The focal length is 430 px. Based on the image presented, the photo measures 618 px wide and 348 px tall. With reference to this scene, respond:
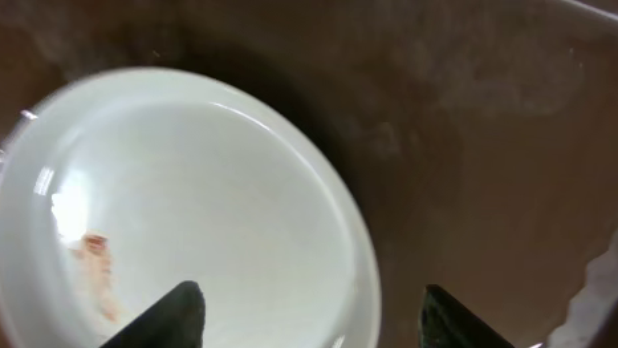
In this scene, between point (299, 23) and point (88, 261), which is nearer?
point (299, 23)

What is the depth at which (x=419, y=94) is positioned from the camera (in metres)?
0.173

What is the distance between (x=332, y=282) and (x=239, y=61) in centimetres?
10.6

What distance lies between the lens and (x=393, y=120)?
6.97 inches

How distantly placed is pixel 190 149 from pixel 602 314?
18.9cm

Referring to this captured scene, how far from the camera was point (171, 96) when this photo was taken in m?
0.192

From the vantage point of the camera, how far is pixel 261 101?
187 millimetres

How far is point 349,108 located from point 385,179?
3.4 cm

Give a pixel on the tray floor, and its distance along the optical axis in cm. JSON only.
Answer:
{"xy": [511, 109], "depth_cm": 16.7}

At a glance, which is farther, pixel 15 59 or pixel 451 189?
pixel 15 59

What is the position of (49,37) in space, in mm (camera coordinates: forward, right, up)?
(204, -127, 66)

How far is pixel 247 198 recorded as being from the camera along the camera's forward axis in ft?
0.656

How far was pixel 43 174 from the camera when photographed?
224mm

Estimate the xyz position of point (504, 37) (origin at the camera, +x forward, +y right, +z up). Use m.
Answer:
(0.161, 0.075, 0.052)

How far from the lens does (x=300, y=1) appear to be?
0.174 m

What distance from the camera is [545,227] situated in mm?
174

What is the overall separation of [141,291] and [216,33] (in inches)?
5.34

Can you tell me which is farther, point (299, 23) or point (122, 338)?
point (299, 23)
